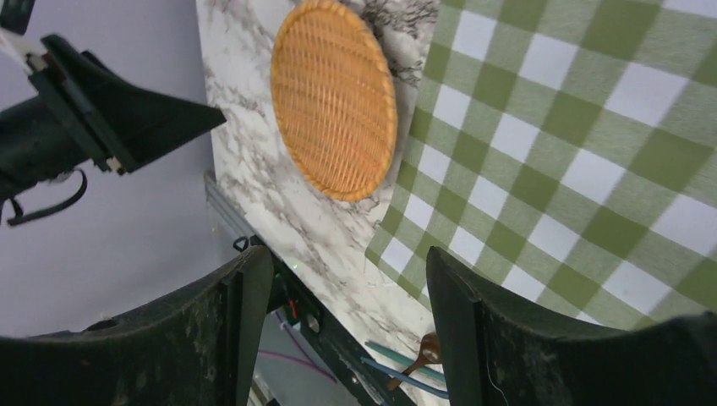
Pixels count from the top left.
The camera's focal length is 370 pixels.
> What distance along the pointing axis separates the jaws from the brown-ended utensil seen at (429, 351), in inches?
1.5 in
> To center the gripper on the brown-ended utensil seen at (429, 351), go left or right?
right
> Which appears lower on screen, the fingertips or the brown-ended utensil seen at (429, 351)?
the brown-ended utensil seen at (429, 351)
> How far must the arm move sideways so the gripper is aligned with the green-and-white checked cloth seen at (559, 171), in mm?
right 124 mm
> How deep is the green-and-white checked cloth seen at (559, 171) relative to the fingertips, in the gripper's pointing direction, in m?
0.074 m
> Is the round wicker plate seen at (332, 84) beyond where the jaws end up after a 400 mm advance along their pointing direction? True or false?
false
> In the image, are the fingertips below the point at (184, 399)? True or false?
false
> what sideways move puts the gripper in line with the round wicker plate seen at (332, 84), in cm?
left 2.0 cm
